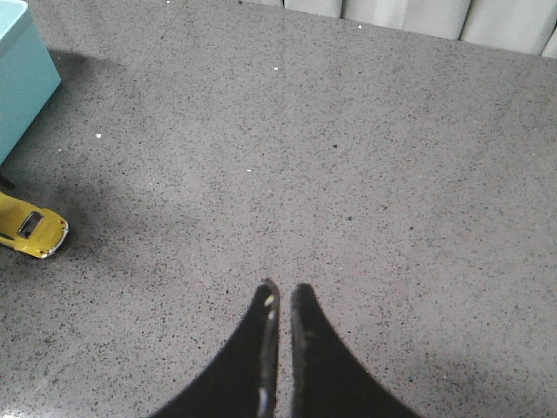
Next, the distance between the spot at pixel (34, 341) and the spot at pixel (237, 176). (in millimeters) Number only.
236

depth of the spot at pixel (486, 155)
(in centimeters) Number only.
46.0

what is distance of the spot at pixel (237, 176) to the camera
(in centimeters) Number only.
45.3

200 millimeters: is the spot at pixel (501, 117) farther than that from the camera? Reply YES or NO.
YES

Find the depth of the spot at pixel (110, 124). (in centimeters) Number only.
49.3

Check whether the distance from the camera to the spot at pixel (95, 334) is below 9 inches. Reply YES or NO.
NO

